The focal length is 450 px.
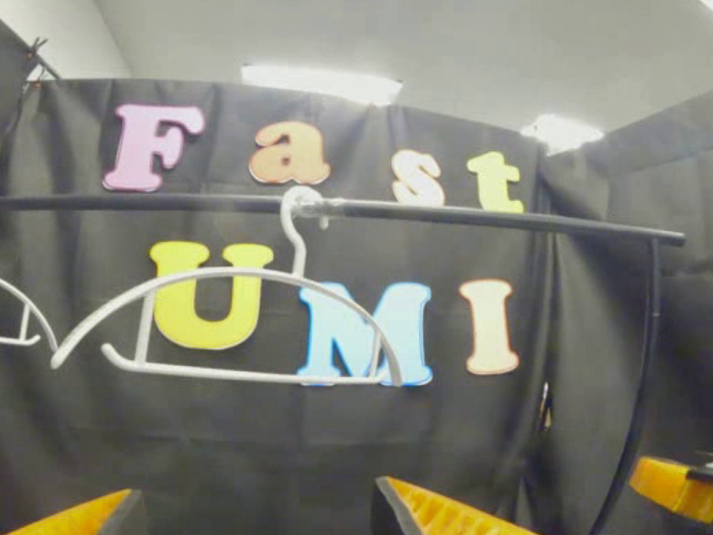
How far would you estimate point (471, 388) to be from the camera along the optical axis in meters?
1.160

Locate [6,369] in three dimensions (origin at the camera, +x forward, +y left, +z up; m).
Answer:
(0.820, 0.870, -0.303)

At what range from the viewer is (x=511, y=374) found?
3.900ft

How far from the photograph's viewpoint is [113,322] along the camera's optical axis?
0.986m

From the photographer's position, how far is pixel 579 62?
258.1cm

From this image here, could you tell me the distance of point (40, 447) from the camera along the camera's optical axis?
80.4 cm

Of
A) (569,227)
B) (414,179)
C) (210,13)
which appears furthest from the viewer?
(210,13)

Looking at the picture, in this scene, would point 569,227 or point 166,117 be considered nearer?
point 569,227

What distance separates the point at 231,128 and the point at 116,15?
2036 mm

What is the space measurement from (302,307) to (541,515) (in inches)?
38.84

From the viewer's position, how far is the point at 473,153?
126.3cm

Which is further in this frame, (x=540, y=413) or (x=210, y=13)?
(x=210, y=13)

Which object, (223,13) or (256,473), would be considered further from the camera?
(223,13)

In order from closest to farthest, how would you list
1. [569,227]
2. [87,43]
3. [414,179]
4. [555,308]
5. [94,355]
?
1. [569,227]
2. [94,355]
3. [555,308]
4. [414,179]
5. [87,43]

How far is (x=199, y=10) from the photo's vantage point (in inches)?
88.76

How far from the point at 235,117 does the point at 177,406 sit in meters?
0.998

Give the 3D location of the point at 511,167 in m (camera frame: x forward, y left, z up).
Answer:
(1.215, -0.473, 0.328)

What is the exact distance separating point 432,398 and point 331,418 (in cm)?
27.8

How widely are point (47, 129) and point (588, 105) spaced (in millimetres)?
3723

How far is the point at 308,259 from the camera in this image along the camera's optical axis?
1187 millimetres

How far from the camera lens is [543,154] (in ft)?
3.905

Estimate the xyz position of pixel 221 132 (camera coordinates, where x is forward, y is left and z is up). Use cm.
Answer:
(125.5, 40.1, 48.1)

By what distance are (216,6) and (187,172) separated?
192.7 centimetres
